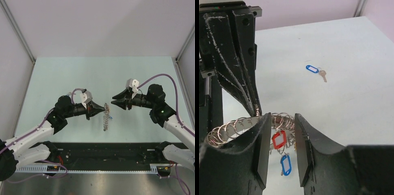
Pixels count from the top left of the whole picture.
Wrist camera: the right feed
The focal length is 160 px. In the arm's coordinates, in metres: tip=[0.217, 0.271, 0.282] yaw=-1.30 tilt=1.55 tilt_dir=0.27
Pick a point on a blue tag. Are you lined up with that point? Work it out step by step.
Blue tag: at (286, 163)
Spot straight below the gripper: (282, 140)
Offset right in the picture ≈ 0.009 m
Offset up in the picture ≈ 0.030 m, ignoring height (the point only appears below the landing spot because of the viewpoint)
Picture right, in the arm's axes = (cos(yaw), sin(yaw)) = (cos(-1.30), sin(-1.30)) = (0.267, -0.964)
Picture up, in the arm's axes = (-sin(yaw), cos(yaw)) = (0.964, 0.267)
Move = offset right · picture right + offset up · picture up = 0.009 · (0.267, -0.964) + 0.030 · (0.964, 0.267) = (0.031, -0.001) m
New position = tip + move = (0.217, 0.271) + (0.031, -0.001) = (0.248, 0.270) m
Distance to move = √(0.031² + (-0.001)²) = 0.031 m
Lined up (within 0.02 m)? 0.031 ≥ 0.02, so no
